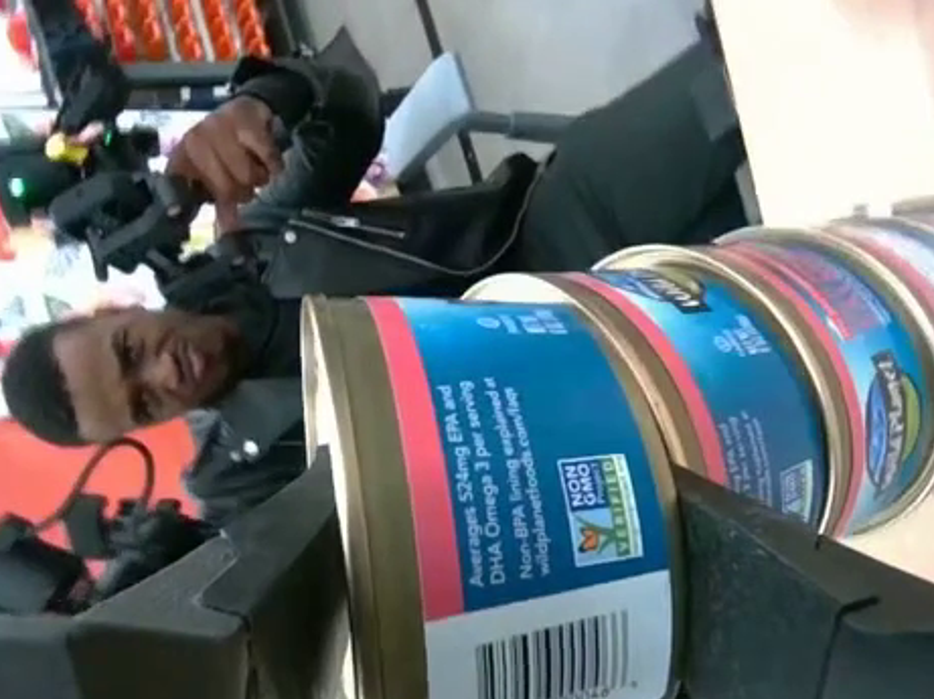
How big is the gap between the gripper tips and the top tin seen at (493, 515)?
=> 2.9cm
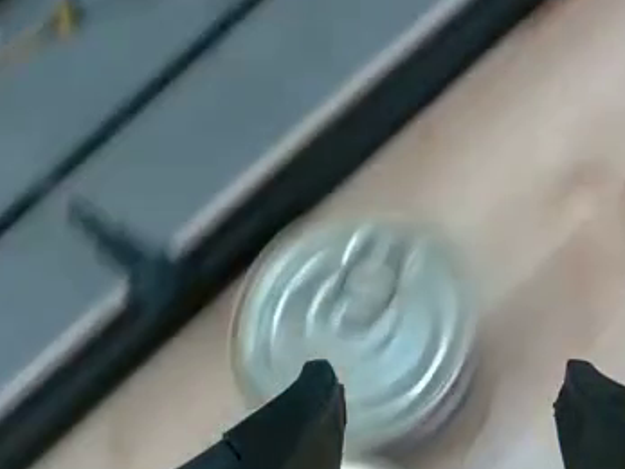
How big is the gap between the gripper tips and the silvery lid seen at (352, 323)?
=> 9.1cm
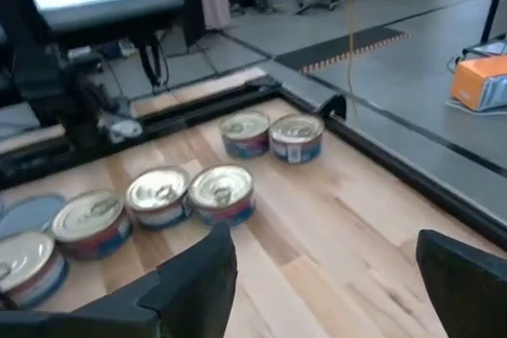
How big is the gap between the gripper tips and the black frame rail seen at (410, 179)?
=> 40.5cm
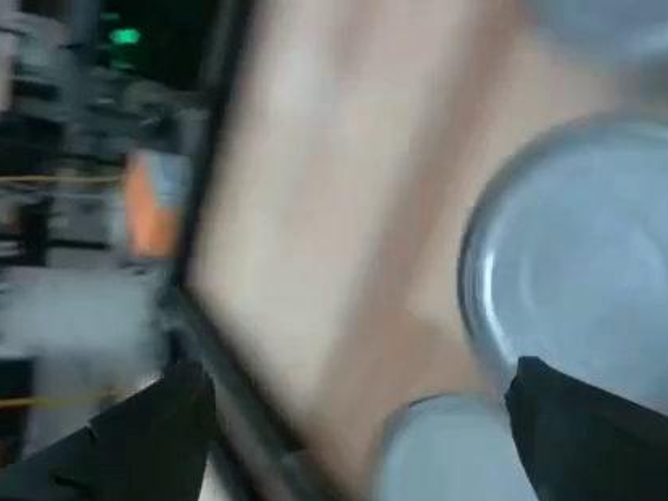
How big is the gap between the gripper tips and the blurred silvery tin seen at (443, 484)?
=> 13.0cm
